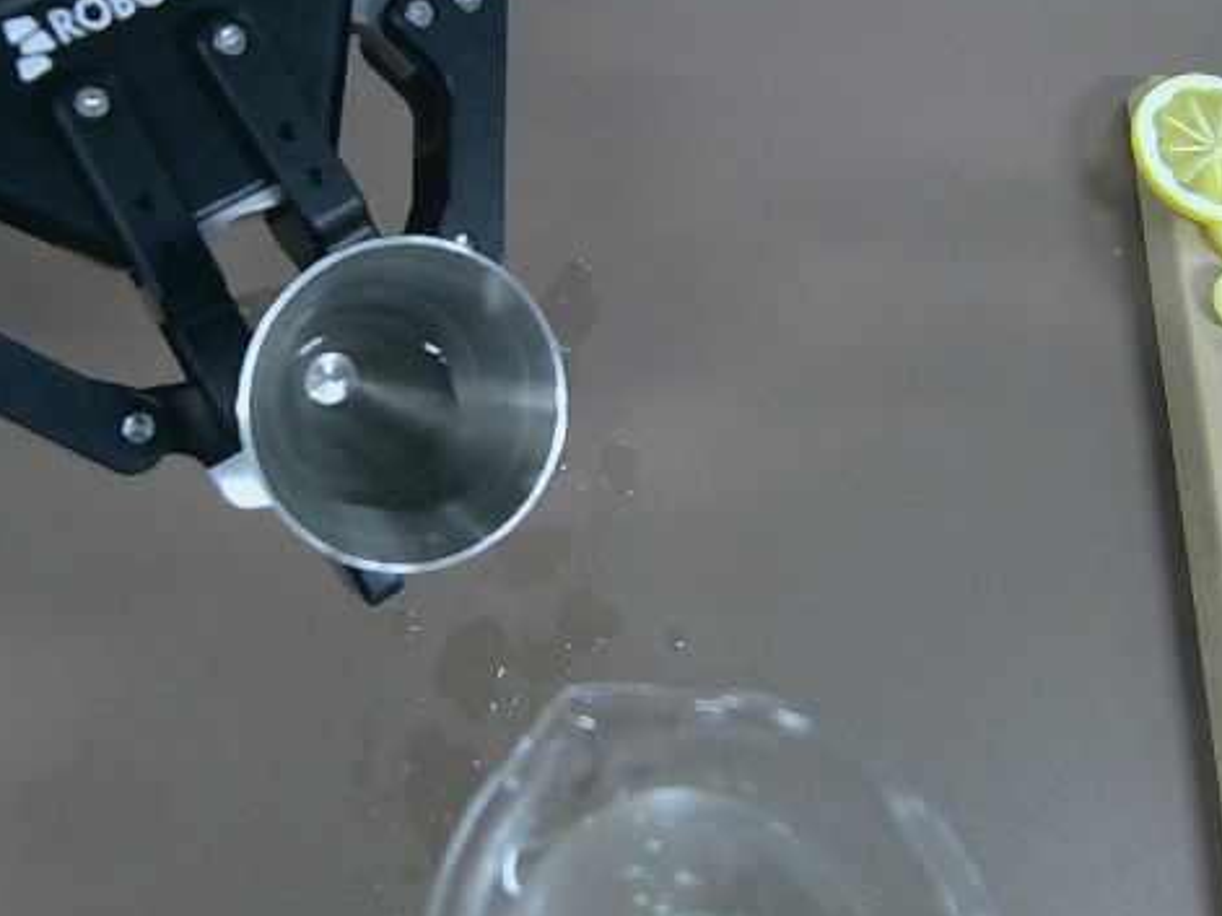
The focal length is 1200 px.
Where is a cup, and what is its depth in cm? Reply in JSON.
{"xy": [665, 826], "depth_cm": 35.2}
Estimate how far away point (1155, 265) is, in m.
0.42
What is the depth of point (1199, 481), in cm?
39.8
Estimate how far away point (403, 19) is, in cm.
22.7
